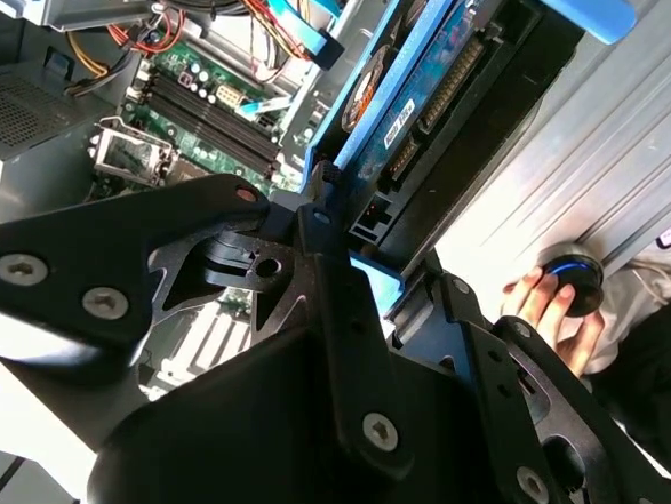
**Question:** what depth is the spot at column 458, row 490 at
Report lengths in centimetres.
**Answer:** I'd estimate 7.1 cm.

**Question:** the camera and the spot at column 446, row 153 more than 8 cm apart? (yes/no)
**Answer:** Yes.

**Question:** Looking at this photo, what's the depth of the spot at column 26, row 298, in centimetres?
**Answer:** Approximately 6.2 cm.

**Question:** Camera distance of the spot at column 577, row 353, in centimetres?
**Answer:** Its depth is about 47.6 cm.

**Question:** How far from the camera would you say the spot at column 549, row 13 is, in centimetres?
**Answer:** Roughly 9.9 cm from the viewpoint.

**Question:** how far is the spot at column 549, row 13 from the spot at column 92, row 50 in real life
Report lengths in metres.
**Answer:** approx 0.437 m

